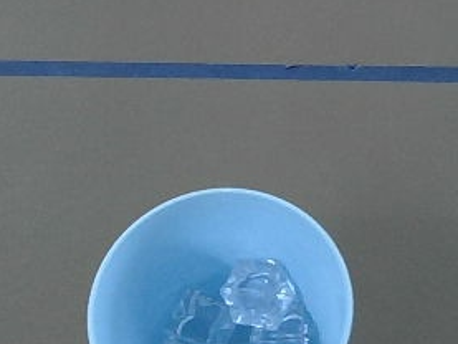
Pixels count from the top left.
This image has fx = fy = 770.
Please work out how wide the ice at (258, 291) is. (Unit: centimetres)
My estimate is 2.7 centimetres.
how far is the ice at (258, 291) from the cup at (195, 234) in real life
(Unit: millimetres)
Looks like 32 millimetres.
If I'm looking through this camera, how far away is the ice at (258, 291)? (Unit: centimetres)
I'd estimate 26.8 centimetres.
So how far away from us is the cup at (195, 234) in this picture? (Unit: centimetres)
Estimated at 25.5 centimetres.
